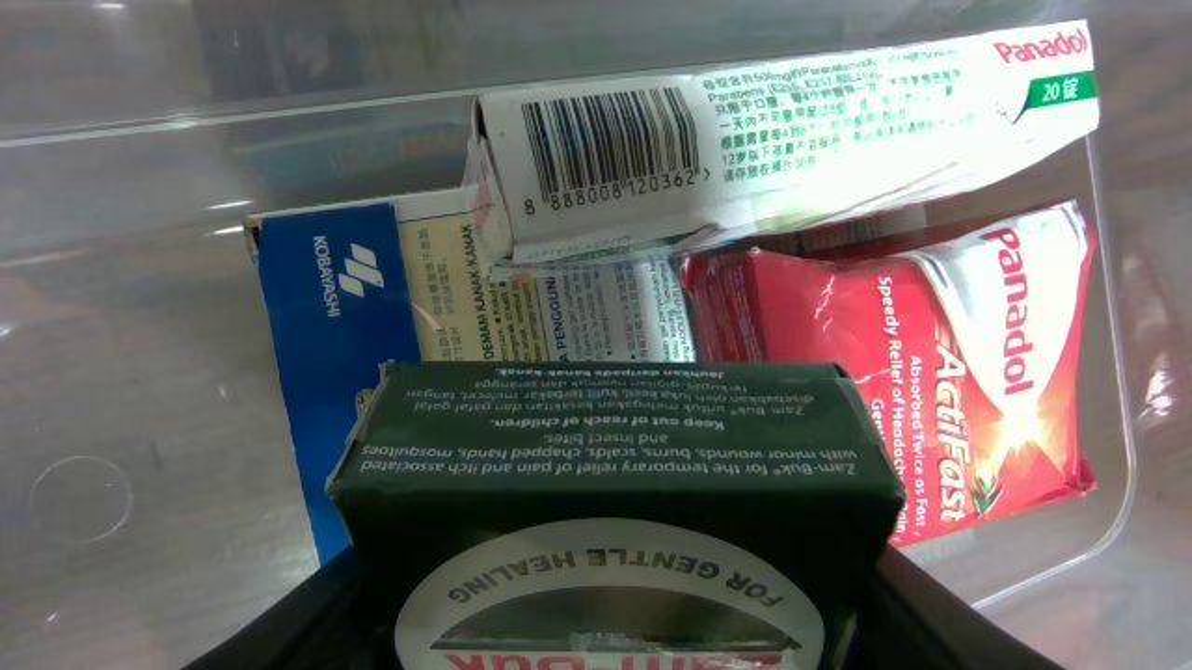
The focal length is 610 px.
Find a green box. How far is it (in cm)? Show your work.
Location: (606, 464)
Opposite edges: (341, 516), (896, 516)
Apparent size = 896 - 341 = 555 px
Real size ≈ 6.0 cm
Depth = focal length · real size / apparent size = 610 · 6.0 / 555 = 6.6 cm
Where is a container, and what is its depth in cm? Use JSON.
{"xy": [151, 205], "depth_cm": 14.3}
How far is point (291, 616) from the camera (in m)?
0.06
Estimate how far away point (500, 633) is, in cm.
7.4
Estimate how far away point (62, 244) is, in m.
0.14
